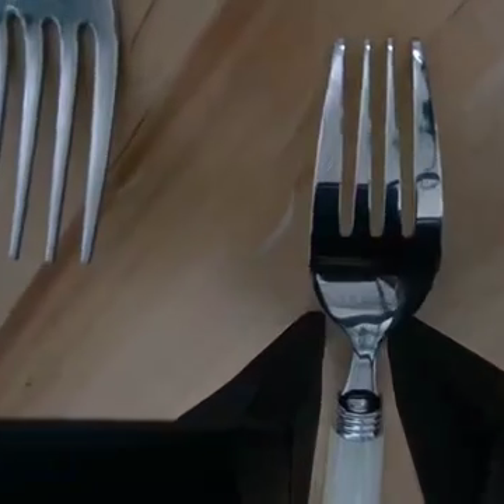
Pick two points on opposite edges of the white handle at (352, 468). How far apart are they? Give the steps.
Real span ≈ 1.2 cm
Endpoints: (328, 467), (381, 471)
Span in the image = √((381 - 328)² + (471 - 467)²) = 53 px
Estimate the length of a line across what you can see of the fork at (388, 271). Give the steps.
Real span ≈ 2.5 cm
Endpoints: (309, 269), (435, 273)
Span in the image = √((435 - 309)² + (273 - 269)²) = 126 px
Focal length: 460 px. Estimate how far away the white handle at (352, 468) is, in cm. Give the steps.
Depth = focal length · real span / span in the image = 460 · 1.2 / 53 = 10.4 cm
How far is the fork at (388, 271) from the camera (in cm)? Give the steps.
Depth = focal length · real span / span in the image = 460 · 2.5 / 126 = 9.1 cm
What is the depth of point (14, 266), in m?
0.097
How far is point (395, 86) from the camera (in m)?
0.080
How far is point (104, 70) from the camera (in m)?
0.080
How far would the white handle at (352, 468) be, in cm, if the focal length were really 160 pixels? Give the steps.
Depth = focal length · real span / span in the image = 160 · 1.2 / 53 = 3.6 cm
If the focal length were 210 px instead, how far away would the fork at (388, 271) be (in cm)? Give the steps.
Depth = focal length · real span / span in the image = 210 · 2.5 / 126 = 4.2 cm
